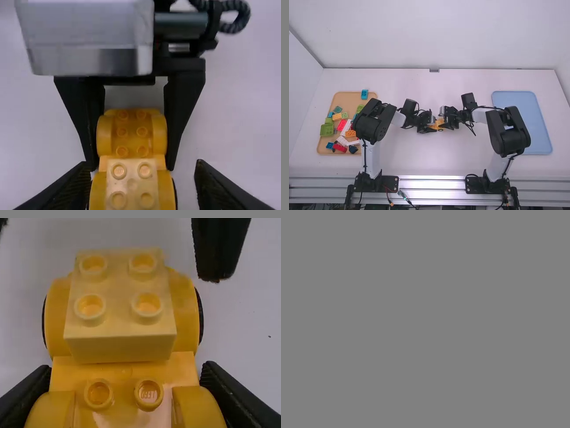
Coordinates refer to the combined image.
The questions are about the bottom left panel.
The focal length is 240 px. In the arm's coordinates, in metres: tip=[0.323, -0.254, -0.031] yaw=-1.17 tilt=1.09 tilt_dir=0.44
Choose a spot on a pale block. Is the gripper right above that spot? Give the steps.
Pale block: pixel (120, 347)
Going straight down, the gripper lands at: (127, 378)
Error right in the picture ≈ 0.000 m
Error up in the picture ≈ 0.001 m
Picture right, in the arm's axes = (cos(yaw), sin(yaw)) = (cos(-1.17), sin(-1.17)) = (0.390, -0.921)
Picture up, in the arm's axes = (-sin(yaw), cos(yaw)) = (0.921, 0.390)
Move = error right · picture right + error up · picture up = 0.000 · (0.390, -0.921) + 0.001 · (0.921, 0.390) = (0.001, 0.000) m
New position = tip + move = (0.323, -0.254) + (0.001, 0.000) = (0.324, -0.254) m
Length of the move = √(0.001² + 0.000²) = 0.001 m
Lined up (within 0.02 m)? 0.001 < 0.02, so yes
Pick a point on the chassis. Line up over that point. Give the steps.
Chassis: pixel (120, 372)
Going straight down, the gripper lands at: (127, 378)
Error right in the picture ≈ 0.000 m
Error up in the picture ≈ -0.003 m
Picture right, in the arm's axes = (cos(yaw), sin(yaw)) = (cos(-1.17), sin(-1.17)) = (0.390, -0.921)
Picture up, in the arm's axes = (-sin(yaw), cos(yaw)) = (0.921, 0.390)
Move = error right · picture right + error up · picture up = 0.000 · (0.390, -0.921) + (-0.003) · (0.921, 0.390) = (-0.003, -0.001) m
New position = tip + move = (0.323, -0.254) + (-0.003, -0.001) = (0.320, -0.255) m
Length of the move = √((-0.003)² + (-0.001)²) = 0.003 m
Lined up to begin with (within 0.02 m)? 0.003 < 0.02, so yes
